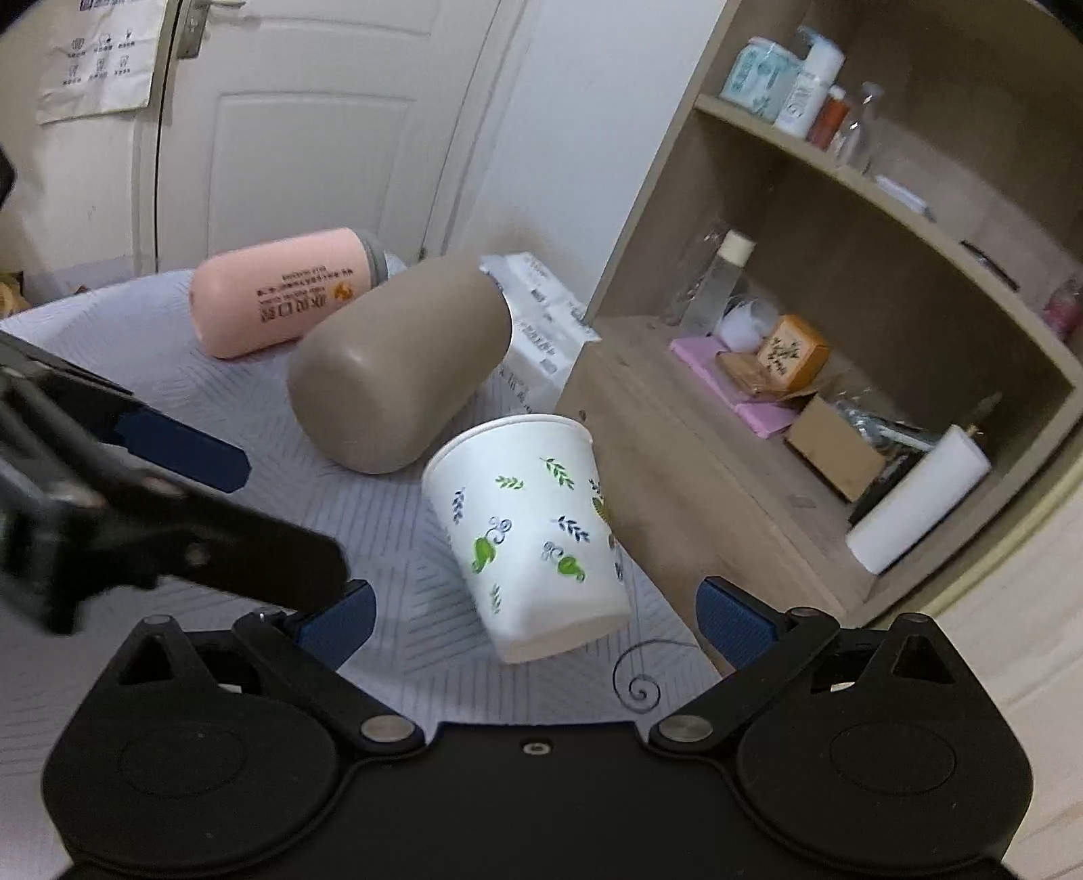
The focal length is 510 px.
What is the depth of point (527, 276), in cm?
87.0
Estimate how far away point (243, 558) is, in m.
0.087
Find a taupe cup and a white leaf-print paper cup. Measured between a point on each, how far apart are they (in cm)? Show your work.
Taupe cup: at (378, 380), depth ≈ 18.5 cm
White leaf-print paper cup: at (513, 490), depth ≈ 17.9 cm
Offset across the image ≈ 6.7 cm
Depth offset = 18.5 - 17.9 = 0.6 cm
Distance = √(offset across the image² + depth offset²) = √(6.7² + 0.6²) = 6.7 cm
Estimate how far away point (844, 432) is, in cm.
49.0
